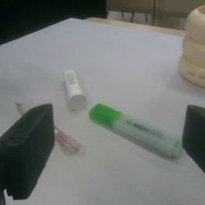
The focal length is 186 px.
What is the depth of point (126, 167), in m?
0.191
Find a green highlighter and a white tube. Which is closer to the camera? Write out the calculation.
Green highlighter: pixel (136, 129), depth ≈ 21.1 cm
White tube: pixel (73, 90), depth ≈ 26.7 cm
Compare the depths: 21.1 < 26.7
Closer to the camera: green highlighter
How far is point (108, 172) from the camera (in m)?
0.188
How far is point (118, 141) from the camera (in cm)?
21.8
